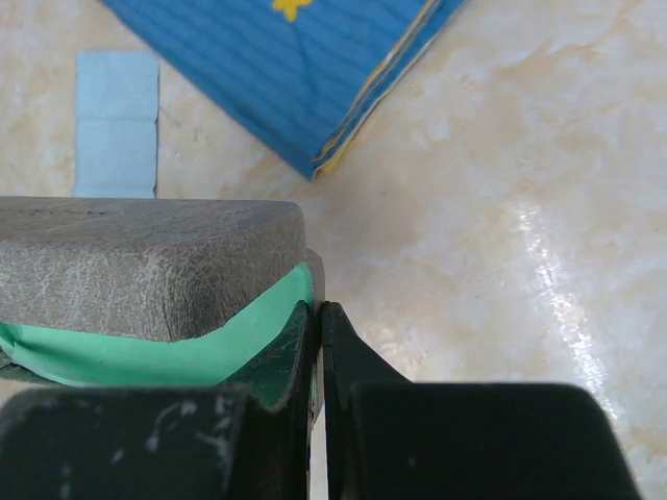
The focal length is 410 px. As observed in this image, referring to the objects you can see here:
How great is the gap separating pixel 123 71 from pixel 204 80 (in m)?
0.07

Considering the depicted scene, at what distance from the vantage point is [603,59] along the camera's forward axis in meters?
0.22

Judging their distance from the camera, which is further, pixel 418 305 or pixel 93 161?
pixel 93 161

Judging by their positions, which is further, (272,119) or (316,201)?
(316,201)

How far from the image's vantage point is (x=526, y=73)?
22.6cm

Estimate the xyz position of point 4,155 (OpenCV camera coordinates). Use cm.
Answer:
(-26.8, -8.0, 32.9)

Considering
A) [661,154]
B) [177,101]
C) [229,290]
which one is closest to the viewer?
[229,290]

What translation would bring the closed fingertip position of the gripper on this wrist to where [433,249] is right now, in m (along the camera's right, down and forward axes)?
(0.063, -0.022, 0.094)

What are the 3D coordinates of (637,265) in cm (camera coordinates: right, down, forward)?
(16.2, 0.6, 21.5)

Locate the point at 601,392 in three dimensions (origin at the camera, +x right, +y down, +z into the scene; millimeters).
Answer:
(147, 76, 221)

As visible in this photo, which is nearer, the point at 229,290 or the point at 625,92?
the point at 229,290

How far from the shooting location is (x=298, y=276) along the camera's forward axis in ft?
0.46

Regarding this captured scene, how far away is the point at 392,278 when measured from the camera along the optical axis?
250 mm

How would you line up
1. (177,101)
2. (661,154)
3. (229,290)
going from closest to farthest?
(229,290) < (661,154) < (177,101)

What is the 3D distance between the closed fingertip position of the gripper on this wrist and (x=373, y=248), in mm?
110

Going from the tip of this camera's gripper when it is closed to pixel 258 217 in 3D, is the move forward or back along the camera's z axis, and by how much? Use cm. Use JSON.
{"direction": "back", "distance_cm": 3.4}

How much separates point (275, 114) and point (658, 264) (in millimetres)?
224

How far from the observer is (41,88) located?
0.32m

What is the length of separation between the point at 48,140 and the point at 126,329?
321mm

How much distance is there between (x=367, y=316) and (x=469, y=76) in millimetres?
154

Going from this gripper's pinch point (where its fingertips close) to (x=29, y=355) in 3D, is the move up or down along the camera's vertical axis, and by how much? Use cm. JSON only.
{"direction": "down", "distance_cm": 2.6}

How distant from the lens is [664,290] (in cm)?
21.2

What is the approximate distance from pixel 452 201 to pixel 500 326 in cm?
7.7

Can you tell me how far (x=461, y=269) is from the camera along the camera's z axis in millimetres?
239

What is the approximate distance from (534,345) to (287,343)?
0.595 feet

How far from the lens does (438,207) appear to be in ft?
0.79

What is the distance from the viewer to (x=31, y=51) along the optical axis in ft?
1.04
